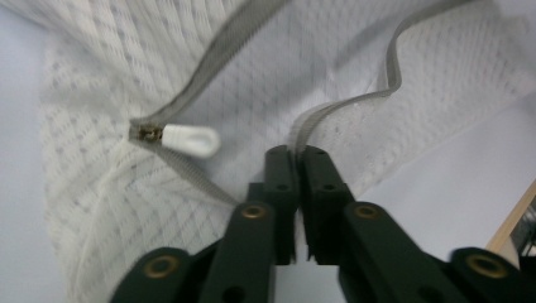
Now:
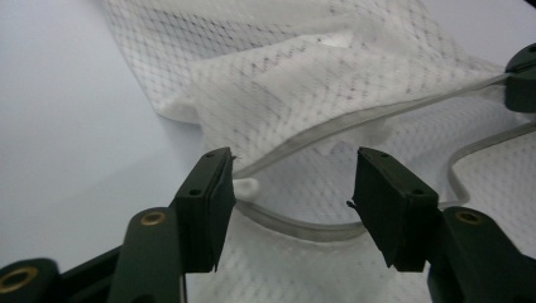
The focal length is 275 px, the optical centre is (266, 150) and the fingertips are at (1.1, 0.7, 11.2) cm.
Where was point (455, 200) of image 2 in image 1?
[386, 87]
